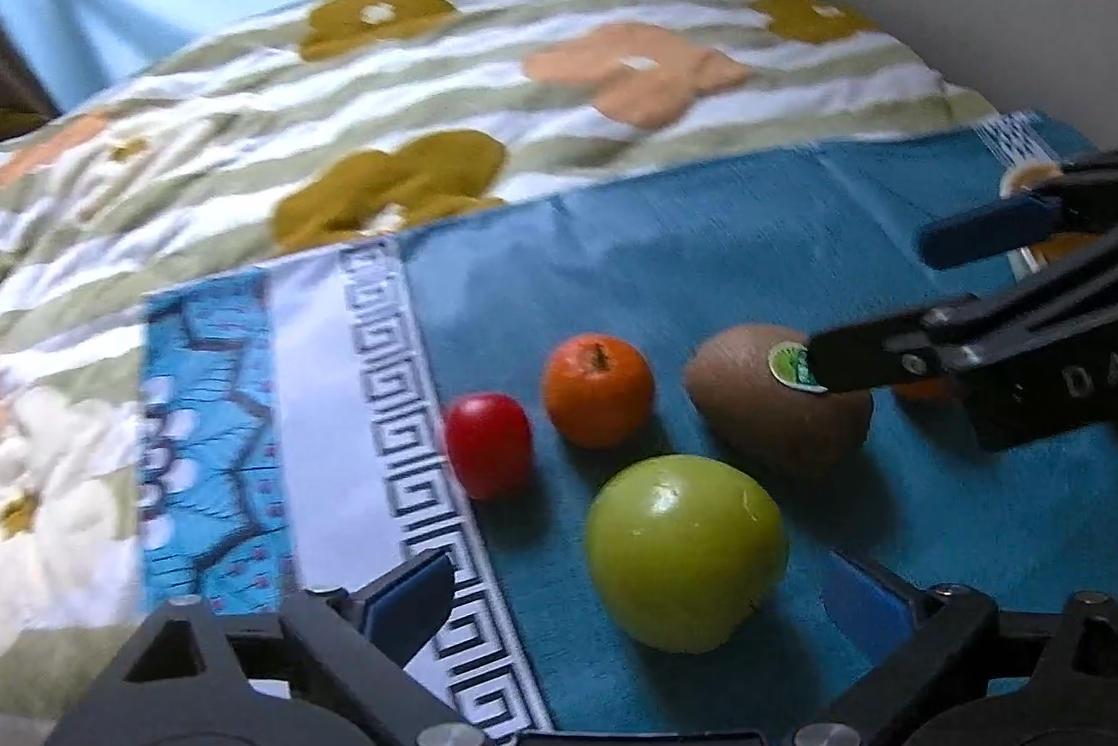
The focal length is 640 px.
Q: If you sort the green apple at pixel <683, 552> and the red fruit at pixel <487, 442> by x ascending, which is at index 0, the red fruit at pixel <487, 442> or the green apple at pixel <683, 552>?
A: The red fruit.
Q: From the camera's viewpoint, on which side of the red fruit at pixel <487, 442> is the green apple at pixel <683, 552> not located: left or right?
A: Left.
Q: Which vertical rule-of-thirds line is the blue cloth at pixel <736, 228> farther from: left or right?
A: Left.
